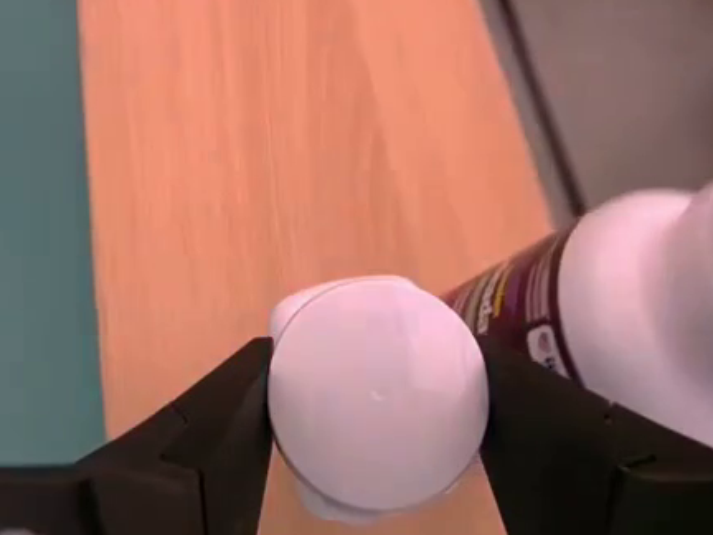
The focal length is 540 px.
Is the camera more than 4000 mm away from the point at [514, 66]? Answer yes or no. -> No.
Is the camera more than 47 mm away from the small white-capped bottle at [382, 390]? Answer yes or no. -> Yes.
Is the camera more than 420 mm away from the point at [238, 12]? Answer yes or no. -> No.
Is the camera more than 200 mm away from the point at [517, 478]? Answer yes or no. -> No.
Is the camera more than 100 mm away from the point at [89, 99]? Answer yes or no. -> Yes.
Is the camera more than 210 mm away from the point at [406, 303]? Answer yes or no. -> No.
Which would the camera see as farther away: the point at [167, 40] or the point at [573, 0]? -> The point at [573, 0].
